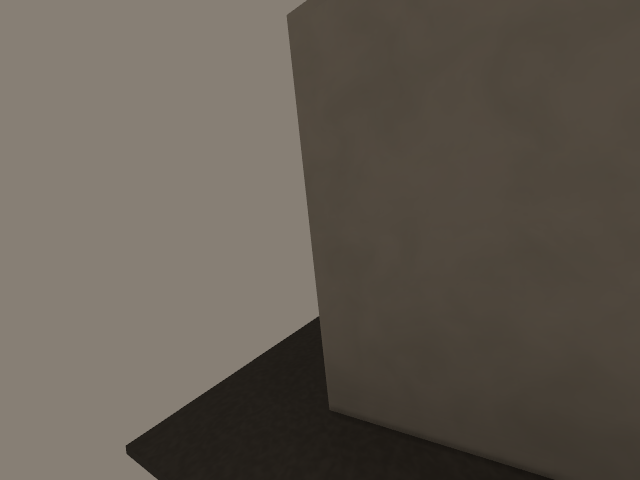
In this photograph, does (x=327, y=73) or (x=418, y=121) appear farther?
(x=327, y=73)

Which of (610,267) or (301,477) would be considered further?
(301,477)

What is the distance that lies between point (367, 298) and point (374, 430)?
2.442ft

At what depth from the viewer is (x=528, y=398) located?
101.2cm

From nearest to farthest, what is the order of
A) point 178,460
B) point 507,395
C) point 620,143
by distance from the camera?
point 620,143 → point 507,395 → point 178,460

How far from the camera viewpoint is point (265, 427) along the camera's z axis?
1.44 m

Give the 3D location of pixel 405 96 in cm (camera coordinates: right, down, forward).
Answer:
(43.4, -72.9, 118.8)

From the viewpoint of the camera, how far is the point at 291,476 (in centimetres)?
111.8

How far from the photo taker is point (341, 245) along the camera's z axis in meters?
1.41

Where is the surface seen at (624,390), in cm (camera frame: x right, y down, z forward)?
(113.3, 56.0, 87.0)

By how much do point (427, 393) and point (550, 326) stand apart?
64.2cm

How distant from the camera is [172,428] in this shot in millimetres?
1511

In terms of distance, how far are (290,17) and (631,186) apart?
191.5 cm

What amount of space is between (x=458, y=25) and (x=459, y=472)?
2020mm

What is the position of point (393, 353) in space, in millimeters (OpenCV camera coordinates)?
(406, 628, 1293)

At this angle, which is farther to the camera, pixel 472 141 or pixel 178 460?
pixel 178 460

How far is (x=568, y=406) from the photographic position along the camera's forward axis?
3.115 ft

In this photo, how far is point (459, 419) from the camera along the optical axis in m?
1.15

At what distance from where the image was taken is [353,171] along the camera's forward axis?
1.35 meters

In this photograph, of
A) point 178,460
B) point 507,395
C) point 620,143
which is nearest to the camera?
point 620,143

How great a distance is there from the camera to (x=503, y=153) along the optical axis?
1007 mm

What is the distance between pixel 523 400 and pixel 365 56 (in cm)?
183.7

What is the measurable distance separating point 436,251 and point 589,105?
2.494 feet
